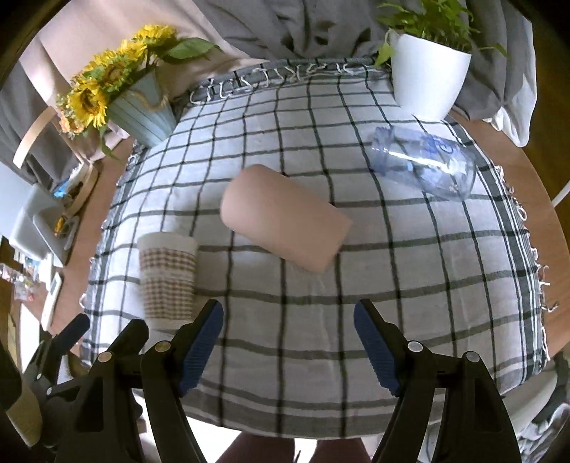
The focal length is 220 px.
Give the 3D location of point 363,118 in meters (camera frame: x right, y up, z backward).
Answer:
(0.121, 0.203, -0.296)

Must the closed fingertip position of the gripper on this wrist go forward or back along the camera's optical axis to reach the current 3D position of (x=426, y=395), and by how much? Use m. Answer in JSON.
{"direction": "back", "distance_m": 0.083}

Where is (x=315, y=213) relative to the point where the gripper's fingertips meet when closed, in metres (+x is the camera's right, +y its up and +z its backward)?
(0.020, 0.061, -0.042)

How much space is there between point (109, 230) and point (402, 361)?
44.8 centimetres

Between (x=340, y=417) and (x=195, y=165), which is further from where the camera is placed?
(x=195, y=165)

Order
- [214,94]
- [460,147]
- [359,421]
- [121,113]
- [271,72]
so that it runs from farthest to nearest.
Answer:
1. [214,94]
2. [271,72]
3. [121,113]
4. [460,147]
5. [359,421]

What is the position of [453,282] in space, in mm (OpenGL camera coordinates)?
(171, -40, -177)

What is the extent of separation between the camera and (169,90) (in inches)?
14.52

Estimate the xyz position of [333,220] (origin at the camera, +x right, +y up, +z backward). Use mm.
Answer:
(36, 19, -170)

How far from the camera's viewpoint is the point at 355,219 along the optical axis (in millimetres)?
227

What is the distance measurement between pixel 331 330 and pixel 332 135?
259 mm

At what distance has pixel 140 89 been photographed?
25.5 centimetres

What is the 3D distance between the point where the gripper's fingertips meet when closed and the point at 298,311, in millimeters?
76

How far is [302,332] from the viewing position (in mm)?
191

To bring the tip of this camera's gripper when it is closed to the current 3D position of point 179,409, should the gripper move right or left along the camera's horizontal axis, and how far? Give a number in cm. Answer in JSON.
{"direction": "left", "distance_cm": 3.3}

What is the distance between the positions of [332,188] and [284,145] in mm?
108

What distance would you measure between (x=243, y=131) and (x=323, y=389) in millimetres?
377

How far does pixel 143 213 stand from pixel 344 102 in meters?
0.393

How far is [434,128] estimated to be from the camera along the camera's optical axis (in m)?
0.267

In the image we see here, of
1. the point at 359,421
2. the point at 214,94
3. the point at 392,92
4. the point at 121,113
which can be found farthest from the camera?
the point at 214,94

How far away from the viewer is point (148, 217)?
0.950 feet

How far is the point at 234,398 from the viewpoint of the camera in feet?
0.565

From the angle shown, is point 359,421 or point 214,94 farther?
point 214,94

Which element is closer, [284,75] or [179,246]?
[179,246]

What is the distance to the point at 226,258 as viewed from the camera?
0.776 feet

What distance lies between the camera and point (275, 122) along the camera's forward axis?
32.3 centimetres
